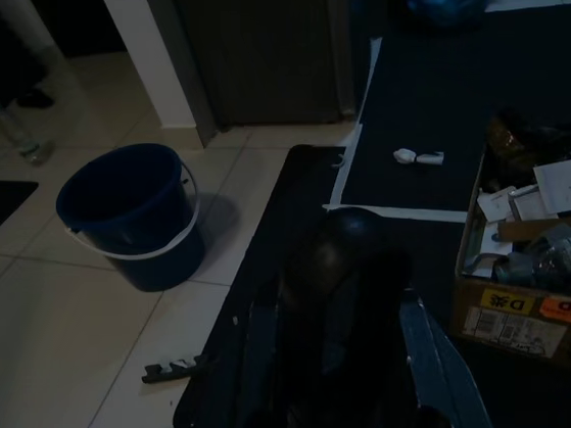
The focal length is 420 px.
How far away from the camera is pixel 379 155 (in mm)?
1079

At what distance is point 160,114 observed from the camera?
1.234 meters

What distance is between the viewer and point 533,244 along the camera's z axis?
25.99 inches

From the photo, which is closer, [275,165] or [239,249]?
[239,249]

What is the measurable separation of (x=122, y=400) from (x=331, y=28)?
0.953m

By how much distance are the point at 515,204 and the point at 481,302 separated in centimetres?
20.5

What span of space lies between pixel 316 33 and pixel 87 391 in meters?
0.959

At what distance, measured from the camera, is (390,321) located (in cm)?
7.8

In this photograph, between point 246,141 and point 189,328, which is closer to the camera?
point 189,328

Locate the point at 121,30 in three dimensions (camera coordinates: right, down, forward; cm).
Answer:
(-42.6, -47.4, 105.2)

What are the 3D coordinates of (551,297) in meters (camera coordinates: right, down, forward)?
(0.356, 0.113, 0.545)

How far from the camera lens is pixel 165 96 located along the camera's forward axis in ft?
3.870

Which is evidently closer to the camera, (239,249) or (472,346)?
(472,346)

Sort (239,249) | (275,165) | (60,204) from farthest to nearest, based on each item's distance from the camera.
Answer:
(275,165)
(239,249)
(60,204)

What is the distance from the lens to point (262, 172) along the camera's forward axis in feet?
3.726

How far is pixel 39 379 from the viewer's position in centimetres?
81.3

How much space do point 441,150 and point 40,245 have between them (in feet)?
3.556

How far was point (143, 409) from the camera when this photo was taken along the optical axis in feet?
2.393

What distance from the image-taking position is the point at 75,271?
998 millimetres

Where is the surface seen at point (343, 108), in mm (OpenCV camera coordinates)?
(166, -303, 1186)

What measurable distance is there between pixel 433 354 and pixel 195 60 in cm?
123.7

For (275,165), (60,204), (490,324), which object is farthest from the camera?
(275,165)

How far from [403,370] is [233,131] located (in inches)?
50.99
